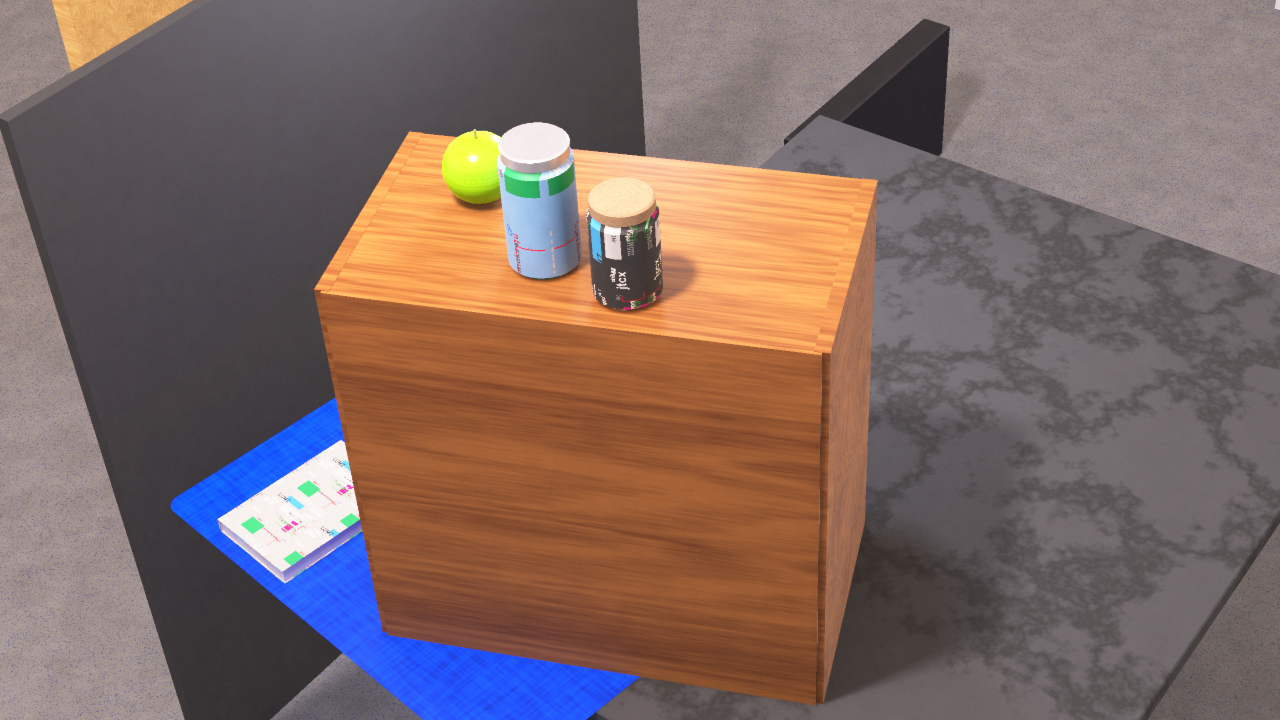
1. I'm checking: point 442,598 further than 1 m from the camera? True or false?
True
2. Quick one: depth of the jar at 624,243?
1.78 m
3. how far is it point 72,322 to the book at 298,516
0.36 m
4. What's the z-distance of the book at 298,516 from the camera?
2.33 m
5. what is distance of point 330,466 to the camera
2.40 m
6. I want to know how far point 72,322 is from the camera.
2.35 m
